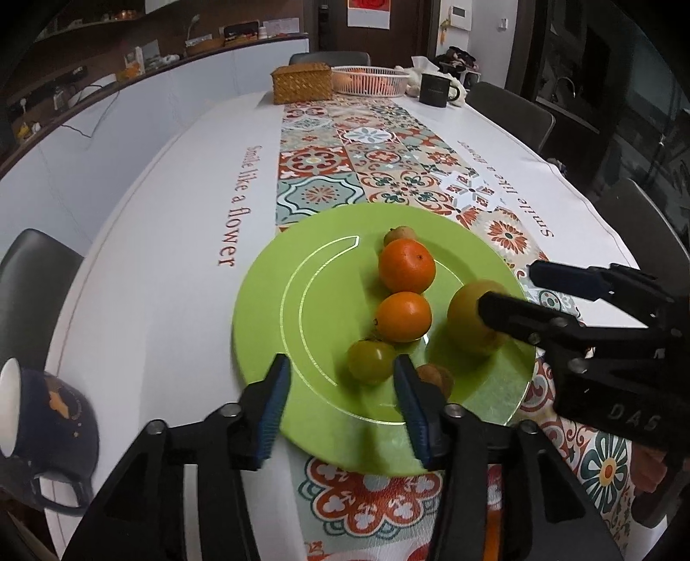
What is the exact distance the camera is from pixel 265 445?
2.79 inches

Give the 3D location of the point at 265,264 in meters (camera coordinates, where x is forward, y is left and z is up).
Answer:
(0.193, 0.057, 0.022)

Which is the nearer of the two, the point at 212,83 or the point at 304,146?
the point at 304,146

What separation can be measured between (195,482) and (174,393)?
66 mm

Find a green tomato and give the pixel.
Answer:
(371, 360)

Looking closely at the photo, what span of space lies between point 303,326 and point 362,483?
4.32 inches

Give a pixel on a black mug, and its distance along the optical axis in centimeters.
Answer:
(437,89), 53.5 centimeters

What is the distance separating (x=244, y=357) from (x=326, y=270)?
9.3cm

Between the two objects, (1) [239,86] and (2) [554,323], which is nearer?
(2) [554,323]

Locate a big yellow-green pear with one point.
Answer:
[472,317]

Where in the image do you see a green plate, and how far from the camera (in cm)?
[268, 319], 17.1 cm

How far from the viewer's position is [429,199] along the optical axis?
0.279 meters

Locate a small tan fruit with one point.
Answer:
[399,235]

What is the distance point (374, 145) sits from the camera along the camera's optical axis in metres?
0.367

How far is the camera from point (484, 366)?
0.156 m

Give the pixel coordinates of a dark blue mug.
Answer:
[48, 414]

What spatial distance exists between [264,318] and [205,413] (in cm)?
7.8

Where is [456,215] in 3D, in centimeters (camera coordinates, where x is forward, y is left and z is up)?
(26.5, -12.6, 8.6)

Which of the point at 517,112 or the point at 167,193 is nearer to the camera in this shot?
the point at 167,193

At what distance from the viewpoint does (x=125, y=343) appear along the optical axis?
172mm

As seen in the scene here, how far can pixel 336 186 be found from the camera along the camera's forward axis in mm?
292

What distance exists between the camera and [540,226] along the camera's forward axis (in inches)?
10.54

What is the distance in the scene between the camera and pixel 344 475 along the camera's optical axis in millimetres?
128
